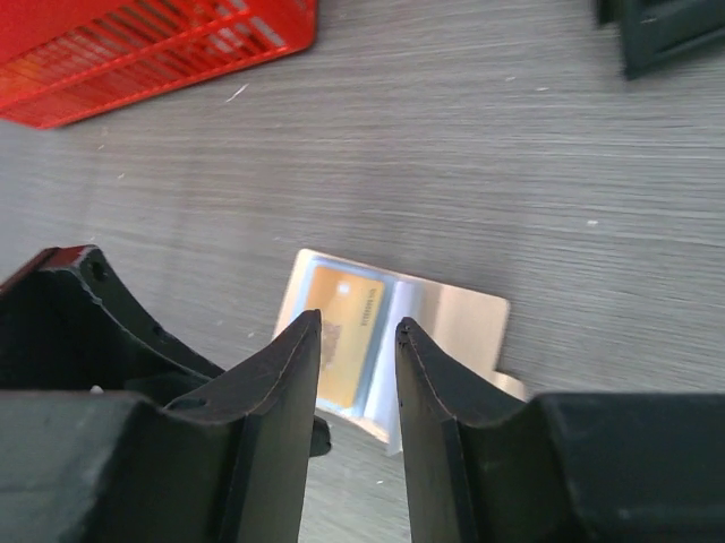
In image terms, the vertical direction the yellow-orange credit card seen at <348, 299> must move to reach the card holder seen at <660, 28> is up.
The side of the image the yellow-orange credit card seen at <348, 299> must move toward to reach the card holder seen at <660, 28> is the right.
